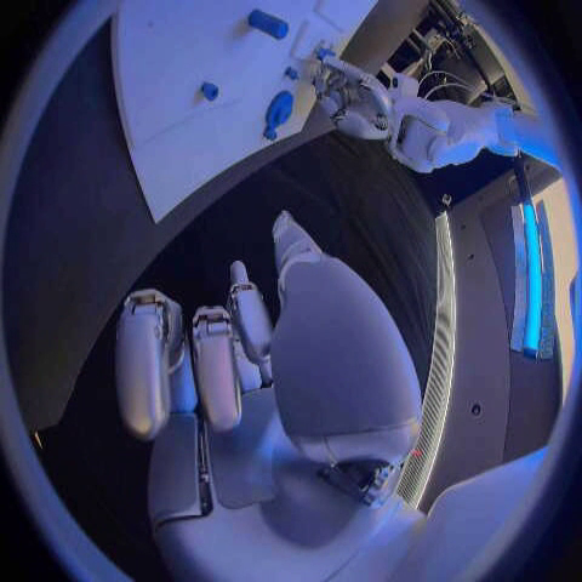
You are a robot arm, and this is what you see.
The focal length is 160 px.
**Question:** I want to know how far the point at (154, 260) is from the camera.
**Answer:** 232 millimeters

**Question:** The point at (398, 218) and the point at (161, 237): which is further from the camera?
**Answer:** The point at (398, 218)

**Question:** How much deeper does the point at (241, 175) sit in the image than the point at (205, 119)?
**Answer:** 179 millimeters

